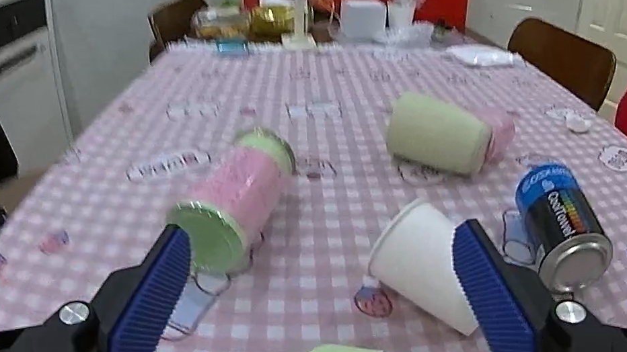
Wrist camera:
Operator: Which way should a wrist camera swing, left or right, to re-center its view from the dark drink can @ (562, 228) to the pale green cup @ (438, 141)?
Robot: Left.
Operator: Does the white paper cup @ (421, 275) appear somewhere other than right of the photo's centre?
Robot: No.
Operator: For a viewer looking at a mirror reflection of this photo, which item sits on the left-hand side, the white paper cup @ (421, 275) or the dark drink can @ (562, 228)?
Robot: The dark drink can.
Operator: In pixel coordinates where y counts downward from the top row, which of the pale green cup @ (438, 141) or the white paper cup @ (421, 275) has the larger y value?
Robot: The white paper cup.
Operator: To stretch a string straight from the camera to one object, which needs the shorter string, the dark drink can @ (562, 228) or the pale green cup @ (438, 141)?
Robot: The dark drink can.
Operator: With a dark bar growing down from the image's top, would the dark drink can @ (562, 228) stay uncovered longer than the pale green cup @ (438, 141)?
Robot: Yes.
